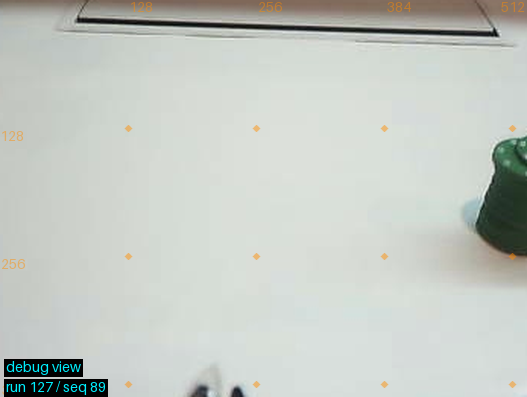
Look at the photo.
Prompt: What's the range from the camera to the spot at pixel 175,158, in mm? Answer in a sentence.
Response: I'd estimate 435 mm.

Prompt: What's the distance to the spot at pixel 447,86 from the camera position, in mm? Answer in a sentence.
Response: It's roughly 520 mm from the lens.

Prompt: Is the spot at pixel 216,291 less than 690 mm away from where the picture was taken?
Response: yes

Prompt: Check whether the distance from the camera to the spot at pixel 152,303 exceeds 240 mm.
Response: yes

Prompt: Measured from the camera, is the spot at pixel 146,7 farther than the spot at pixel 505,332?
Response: yes

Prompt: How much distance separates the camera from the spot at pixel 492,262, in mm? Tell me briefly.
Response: 366 mm from the camera.

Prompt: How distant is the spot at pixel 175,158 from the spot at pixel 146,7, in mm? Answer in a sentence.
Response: I'd say 252 mm.

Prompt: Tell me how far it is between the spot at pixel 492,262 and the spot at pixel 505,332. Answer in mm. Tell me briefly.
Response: About 48 mm.

